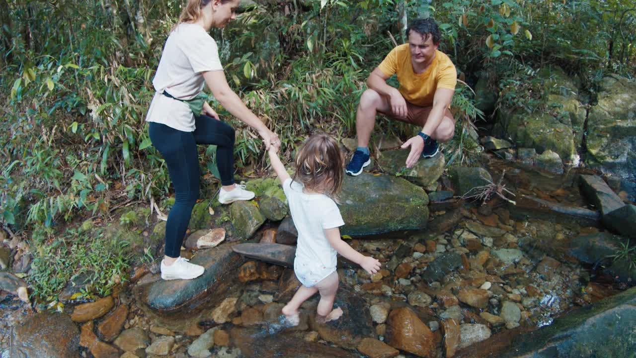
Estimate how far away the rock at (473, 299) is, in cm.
275.0
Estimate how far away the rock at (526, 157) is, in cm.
472.7
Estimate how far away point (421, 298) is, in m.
2.750
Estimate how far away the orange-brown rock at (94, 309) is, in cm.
272.9
